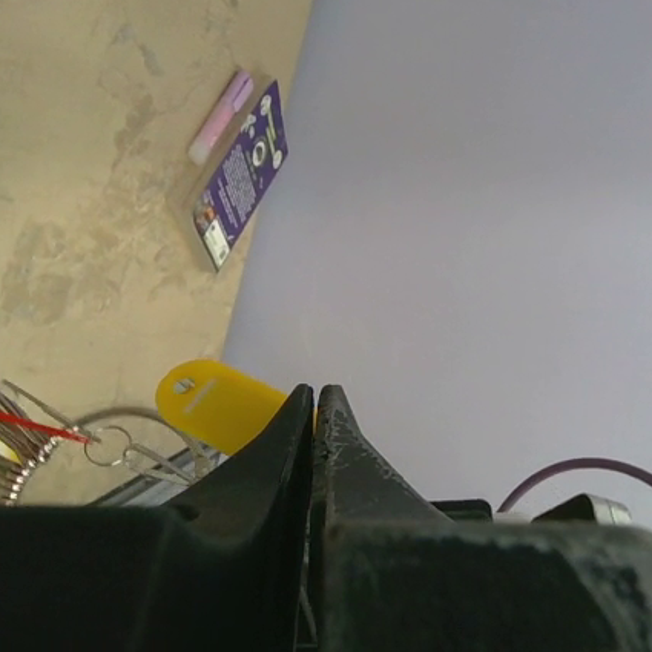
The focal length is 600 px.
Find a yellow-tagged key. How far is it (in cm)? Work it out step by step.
Pixel: (207, 399)
Endpoints: (198, 437), (234, 368)
Size in the image = sqrt((234 - 198)^2 + (437 - 368)^2) = 78 px
Real size ≈ 2.0 cm
Distance = focal length * real size / size in the image = 600 * 2.0 / 78 = 15.4 cm
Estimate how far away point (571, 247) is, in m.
0.743
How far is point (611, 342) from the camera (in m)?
0.735
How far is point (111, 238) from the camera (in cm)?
52.7
